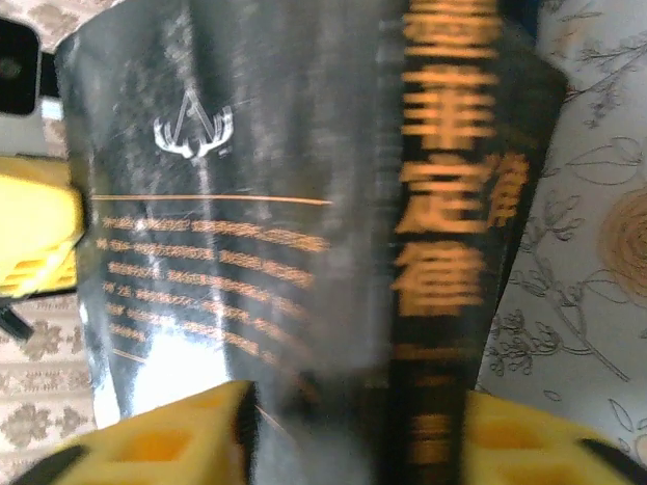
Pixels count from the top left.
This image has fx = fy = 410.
1. By what amount is the spot at (170, 386) deeper than the spot at (164, 126) in inches? Reply in plain English.
Roughly 0.8 inches farther from the camera.
2. How far off is the spot at (47, 283) from whoever took this picture in inches? Reply in plain English.
Its depth is about 6.2 inches.
3. What's the distance from my viewpoint to the spot at (533, 426) in inches? Reply in plain English.
Somewhere near 2.5 inches.
4. Which is closest to the camera between the spot at (301, 268) and the spot at (95, 223)? Reply in plain English.
That's the spot at (301, 268).
